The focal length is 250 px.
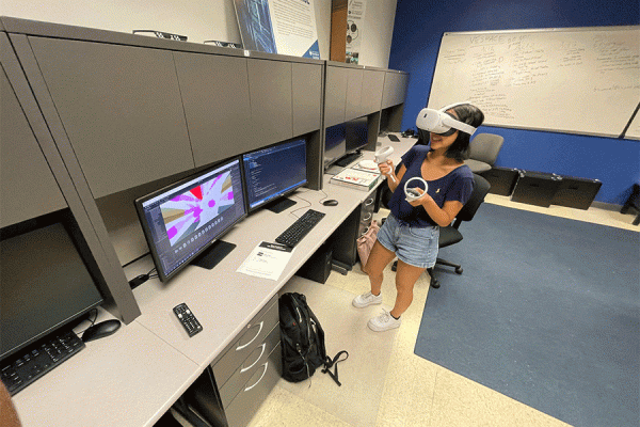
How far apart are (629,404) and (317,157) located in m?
2.40

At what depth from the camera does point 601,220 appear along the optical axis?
3.43 metres

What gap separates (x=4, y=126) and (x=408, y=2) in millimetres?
5016

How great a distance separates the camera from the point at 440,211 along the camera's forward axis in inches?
51.8

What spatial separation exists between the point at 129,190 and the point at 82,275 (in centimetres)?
44

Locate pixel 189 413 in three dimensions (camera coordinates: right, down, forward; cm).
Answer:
(-64, 98, 125)

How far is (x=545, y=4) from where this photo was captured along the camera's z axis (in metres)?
3.29

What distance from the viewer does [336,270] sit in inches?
93.2

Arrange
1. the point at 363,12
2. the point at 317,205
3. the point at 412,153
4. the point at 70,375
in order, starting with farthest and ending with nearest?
1. the point at 363,12
2. the point at 317,205
3. the point at 412,153
4. the point at 70,375

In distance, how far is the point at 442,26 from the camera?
3.86 m

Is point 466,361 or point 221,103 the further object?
point 466,361

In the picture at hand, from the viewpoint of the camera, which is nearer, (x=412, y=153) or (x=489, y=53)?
(x=412, y=153)

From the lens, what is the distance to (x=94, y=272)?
34.0 inches

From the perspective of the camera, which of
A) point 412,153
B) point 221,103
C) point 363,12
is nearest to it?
point 221,103

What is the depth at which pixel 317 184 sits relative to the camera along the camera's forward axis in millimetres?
2068

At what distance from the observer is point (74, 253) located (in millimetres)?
816

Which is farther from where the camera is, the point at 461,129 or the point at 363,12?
the point at 363,12

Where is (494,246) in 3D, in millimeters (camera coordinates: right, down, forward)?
(1939, 362, 2820)

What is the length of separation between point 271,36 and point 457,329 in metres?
2.43

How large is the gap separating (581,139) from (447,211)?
12.9ft

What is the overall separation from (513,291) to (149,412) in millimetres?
2629

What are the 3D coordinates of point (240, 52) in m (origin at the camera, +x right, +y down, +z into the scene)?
(-0.33, -0.67, 1.06)

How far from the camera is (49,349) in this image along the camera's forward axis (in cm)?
81
